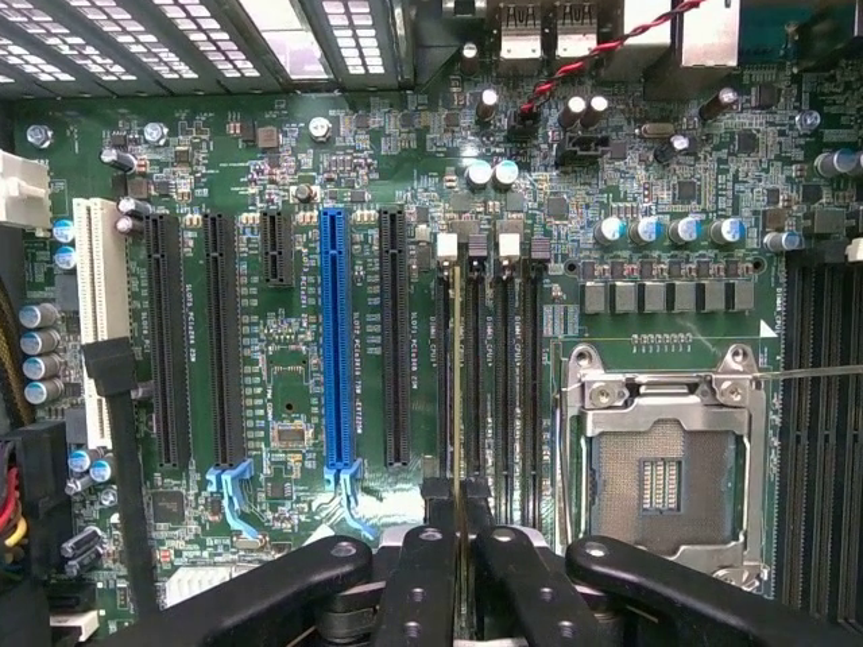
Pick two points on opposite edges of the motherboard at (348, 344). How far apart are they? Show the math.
Actual size ≈ 26.6 cm
Endpoints: (62, 360), (793, 321)
Size in the image = √((793 − 62)² + (360 − 321)²) = 732 px
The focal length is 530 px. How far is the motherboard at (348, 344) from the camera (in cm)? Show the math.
Depth = focal length × actual size ÷ size in the image = 530 × 26.6 ÷ 732 = 19.3 cm
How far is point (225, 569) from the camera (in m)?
0.20
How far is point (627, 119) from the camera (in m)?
0.18
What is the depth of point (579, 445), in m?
0.19
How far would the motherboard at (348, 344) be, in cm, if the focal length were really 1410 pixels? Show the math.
Depth = focal length × actual size ÷ size in the image = 1410 × 26.6 ÷ 732 = 51.2 cm
